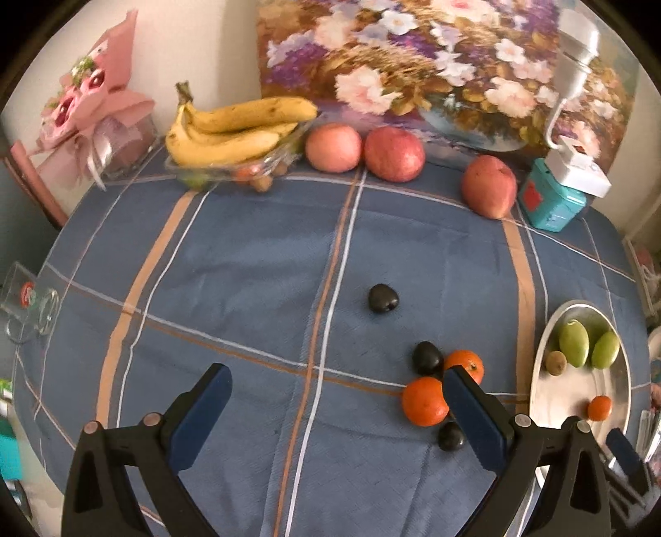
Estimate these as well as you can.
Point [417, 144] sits 25cm from the camera.
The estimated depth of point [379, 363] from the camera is 20cm.
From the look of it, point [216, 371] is 9cm from the camera.
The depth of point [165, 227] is 27cm.
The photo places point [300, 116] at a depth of 23cm.
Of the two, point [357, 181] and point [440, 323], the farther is point [357, 181].
